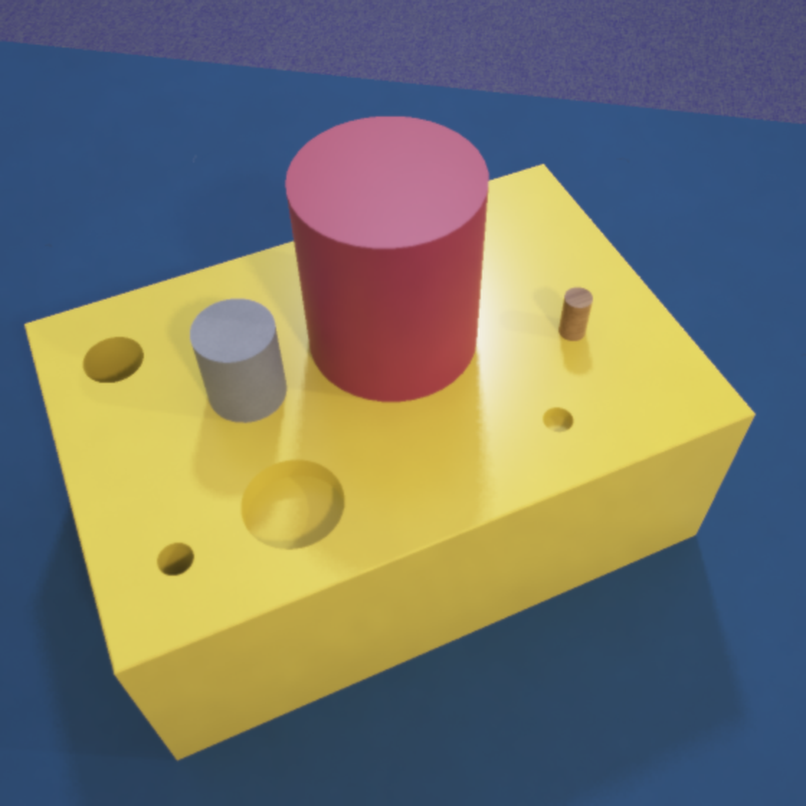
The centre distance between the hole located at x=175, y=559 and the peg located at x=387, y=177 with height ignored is 9.5cm.
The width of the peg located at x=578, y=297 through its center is 0.9cm.
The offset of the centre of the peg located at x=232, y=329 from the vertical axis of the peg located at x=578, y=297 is 10.1cm.
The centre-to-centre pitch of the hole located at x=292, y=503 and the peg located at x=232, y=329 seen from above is 4.2cm.
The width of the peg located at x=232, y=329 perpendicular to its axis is 2.3cm.
